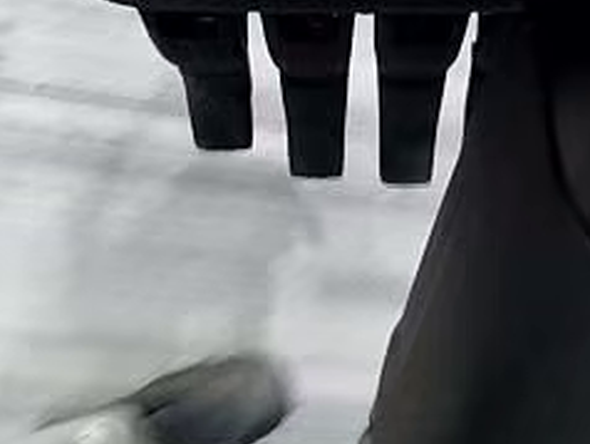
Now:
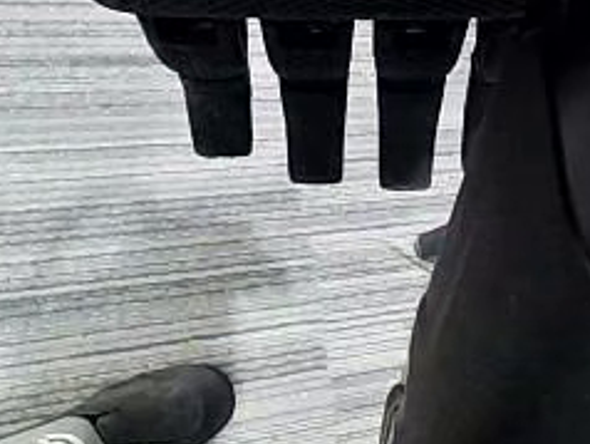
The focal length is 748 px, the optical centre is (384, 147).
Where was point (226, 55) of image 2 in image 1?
on the gripper
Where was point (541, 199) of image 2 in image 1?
on the gripper
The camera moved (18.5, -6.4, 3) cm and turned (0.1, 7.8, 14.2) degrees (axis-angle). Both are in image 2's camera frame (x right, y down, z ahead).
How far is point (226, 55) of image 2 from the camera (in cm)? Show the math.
In image 1: it moves with the camera, so can't triangulate
Estimated depth ~ 12.8 cm
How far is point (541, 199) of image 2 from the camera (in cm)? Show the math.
In image 1: it moves with the camera, so can't triangulate
Estimated depth ~ 6.4 cm
